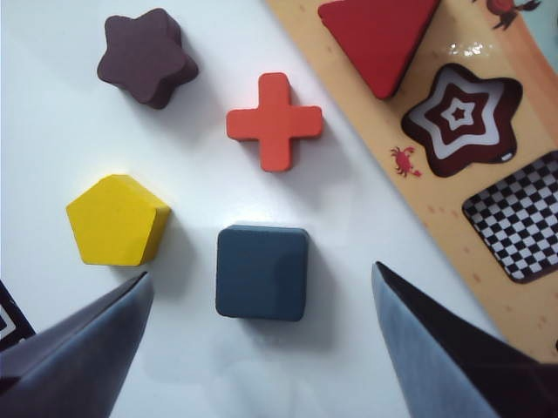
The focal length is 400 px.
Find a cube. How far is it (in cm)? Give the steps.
Pixel: (262, 260)
Edge pixels: (259, 319), (264, 226)
Size in the image = sqrt((264 - 259)^2 + (319 - 226)^2) = 93 px
Physical size ≈ 3.6 cm
Depth = focal length * physical size / size in the image = 400 * 3.6 / 93 = 15.5 cm
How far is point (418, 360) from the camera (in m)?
0.084
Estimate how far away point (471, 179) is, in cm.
14.0
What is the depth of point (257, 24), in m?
0.157
